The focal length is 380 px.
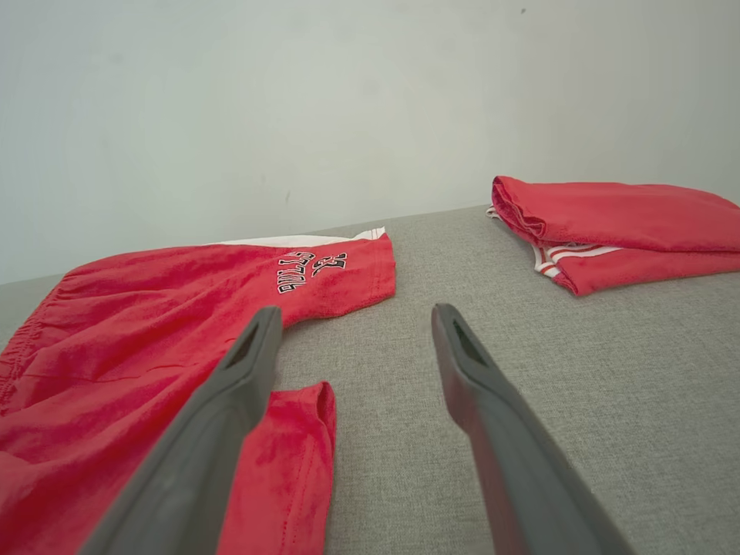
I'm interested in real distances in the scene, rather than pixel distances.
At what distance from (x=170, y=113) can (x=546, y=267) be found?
0.567 metres

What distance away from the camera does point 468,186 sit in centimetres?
63.1

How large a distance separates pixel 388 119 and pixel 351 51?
0.348 feet

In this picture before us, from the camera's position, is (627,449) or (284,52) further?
(284,52)

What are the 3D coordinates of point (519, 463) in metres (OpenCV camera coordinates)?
(0.026, 0.032, 0.065)

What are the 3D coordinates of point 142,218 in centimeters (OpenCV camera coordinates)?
(-39.3, -10.2, 64.5)

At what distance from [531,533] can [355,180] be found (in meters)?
0.600

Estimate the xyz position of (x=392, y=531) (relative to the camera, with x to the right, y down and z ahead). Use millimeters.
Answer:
(10, 112, 167)

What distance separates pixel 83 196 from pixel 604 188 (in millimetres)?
756

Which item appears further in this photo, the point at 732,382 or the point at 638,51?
the point at 638,51

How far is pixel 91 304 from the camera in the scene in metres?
0.283

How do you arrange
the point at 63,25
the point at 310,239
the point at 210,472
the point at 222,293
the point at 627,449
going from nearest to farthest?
the point at 210,472
the point at 627,449
the point at 222,293
the point at 310,239
the point at 63,25

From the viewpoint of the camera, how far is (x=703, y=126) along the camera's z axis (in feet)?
1.933

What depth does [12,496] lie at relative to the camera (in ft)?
0.568

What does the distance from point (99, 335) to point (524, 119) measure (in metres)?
0.604

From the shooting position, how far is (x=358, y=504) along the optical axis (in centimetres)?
17.7

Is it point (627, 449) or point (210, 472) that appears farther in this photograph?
point (627, 449)

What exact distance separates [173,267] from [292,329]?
0.136 meters

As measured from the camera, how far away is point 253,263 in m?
0.351

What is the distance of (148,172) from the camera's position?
0.606 m

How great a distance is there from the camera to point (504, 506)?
0.063m

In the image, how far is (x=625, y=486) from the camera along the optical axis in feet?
0.542

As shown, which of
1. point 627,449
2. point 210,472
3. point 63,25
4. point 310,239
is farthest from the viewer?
point 63,25
